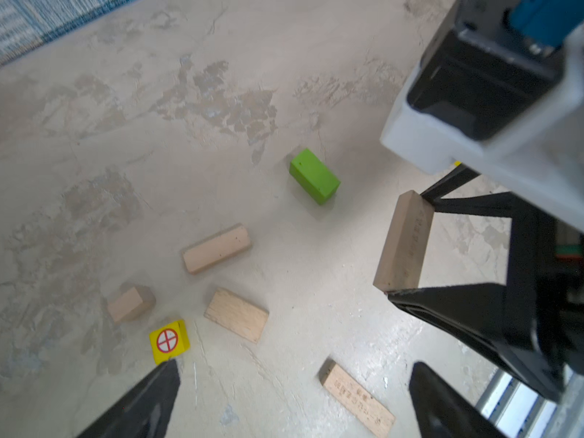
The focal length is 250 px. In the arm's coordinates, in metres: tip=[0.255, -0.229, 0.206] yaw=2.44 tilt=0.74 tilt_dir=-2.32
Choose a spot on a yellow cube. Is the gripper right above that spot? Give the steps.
Yellow cube: pixel (168, 340)
Where the gripper would land: (285, 308)
Offset right in the image ≈ -0.118 m
Offset up in the image ≈ -0.026 m
Image right, in the arm's axes = (cos(yaw), sin(yaw)) = (cos(2.44), sin(2.44)) = (-0.764, 0.645)
Image up, in the arm's axes = (-sin(yaw), cos(yaw)) = (-0.645, -0.764)
Move = offset right × image right + offset up × image up = -0.118 × (-0.764, 0.645) + (-0.026) × (-0.645, -0.764) = (0.107, -0.056) m
New position = tip + move = (0.255, -0.229) + (0.107, -0.056) = (0.362, -0.285) m
Distance to move = √(0.107² + (-0.056)²) = 0.121 m
Lined up (within 0.02 m)? 0.121 ≥ 0.02, so no
